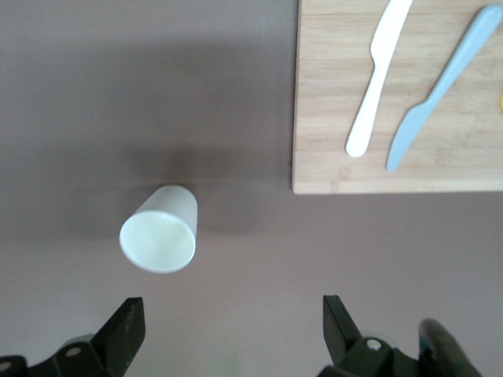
In camera coordinates, the cup has a depth of 13.8 inches.
The true width of the cup is 3.0 inches.
